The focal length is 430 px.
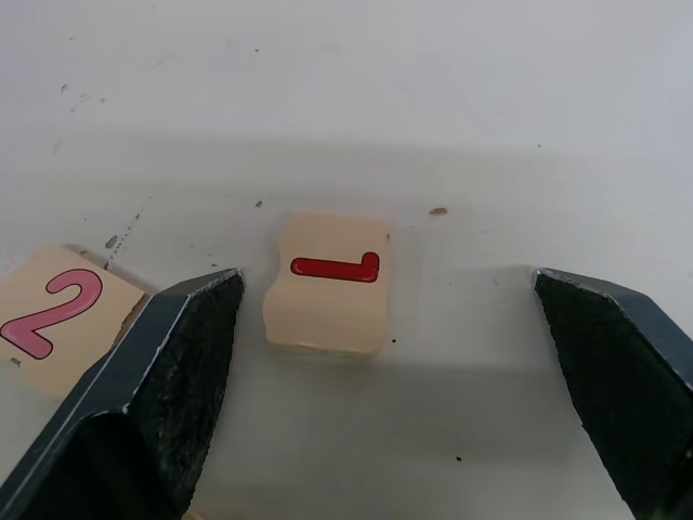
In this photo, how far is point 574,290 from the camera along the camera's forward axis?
86 mm

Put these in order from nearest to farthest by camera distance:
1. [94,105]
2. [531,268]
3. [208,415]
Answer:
[208,415], [531,268], [94,105]

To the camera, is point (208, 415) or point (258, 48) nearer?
point (208, 415)

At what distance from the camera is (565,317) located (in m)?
0.090

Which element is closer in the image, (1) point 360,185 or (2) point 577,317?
(2) point 577,317

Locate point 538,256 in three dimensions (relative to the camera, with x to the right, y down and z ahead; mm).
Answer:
(50, 0, 111)

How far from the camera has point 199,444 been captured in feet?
0.247

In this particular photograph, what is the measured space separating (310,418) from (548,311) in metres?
0.059

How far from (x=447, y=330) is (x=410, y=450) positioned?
2.8 cm

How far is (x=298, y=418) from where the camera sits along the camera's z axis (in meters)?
0.087

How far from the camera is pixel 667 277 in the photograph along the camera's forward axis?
0.108 m

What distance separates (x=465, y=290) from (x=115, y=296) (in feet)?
0.276

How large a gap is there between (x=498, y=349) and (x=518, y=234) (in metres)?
0.034

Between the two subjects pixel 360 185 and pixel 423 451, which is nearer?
pixel 423 451

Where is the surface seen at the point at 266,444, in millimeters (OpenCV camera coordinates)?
(-16, 37, 84)

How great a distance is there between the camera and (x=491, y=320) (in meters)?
0.101

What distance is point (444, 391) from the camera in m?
0.091

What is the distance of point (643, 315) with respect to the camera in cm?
7.0

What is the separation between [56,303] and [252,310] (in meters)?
0.046

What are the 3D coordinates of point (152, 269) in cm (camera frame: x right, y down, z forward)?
(-4.9, 0.3, 10.6)

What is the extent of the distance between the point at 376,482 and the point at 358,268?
0.047 m

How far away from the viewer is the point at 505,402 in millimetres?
90

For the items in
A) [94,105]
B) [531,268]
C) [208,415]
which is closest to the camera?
[208,415]
